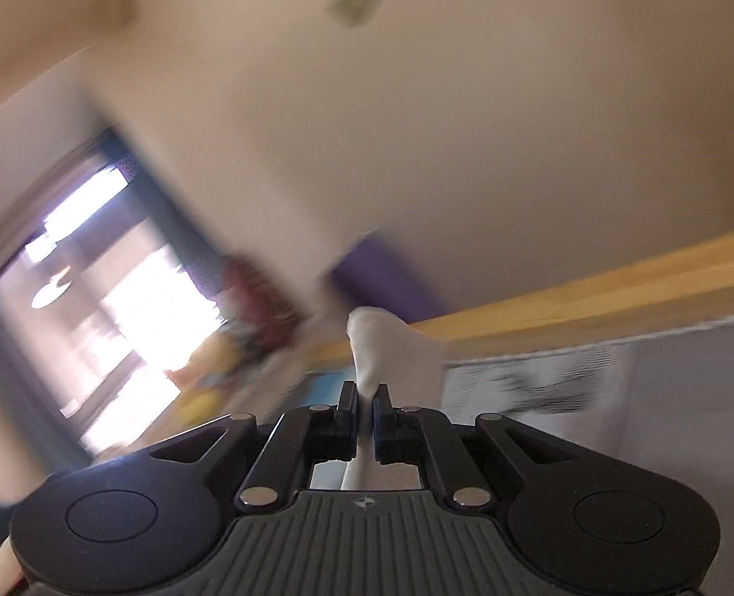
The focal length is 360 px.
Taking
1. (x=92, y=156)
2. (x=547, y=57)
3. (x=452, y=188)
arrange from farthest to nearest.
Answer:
(x=92, y=156)
(x=452, y=188)
(x=547, y=57)

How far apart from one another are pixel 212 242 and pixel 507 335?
4.693 ft

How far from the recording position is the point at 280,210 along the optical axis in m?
1.309

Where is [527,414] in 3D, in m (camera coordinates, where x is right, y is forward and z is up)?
(0.175, 0.354, -0.126)

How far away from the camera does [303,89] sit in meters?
0.886

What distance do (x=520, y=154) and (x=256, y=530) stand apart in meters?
0.787

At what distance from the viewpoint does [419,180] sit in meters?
0.883

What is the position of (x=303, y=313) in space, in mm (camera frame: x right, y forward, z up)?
(-226, 1289, -55)

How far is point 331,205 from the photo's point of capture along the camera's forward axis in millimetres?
1130

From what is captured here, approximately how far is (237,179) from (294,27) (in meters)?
0.646

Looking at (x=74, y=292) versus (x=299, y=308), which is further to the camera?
(x=74, y=292)

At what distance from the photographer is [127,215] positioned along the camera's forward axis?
1.875 m

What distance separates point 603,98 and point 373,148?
58.7 cm

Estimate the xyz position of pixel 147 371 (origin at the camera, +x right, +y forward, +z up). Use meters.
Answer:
(-1.273, 1.800, -0.420)

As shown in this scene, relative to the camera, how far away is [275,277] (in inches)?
49.79

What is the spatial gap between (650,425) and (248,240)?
1257 millimetres

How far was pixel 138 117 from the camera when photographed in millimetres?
1350

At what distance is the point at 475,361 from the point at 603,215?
44.0cm

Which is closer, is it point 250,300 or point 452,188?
point 452,188

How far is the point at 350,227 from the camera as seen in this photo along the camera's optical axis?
1.150 m

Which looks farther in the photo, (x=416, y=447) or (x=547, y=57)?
(x=547, y=57)

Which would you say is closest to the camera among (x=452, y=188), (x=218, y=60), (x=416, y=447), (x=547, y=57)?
(x=416, y=447)

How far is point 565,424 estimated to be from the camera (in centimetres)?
30.1
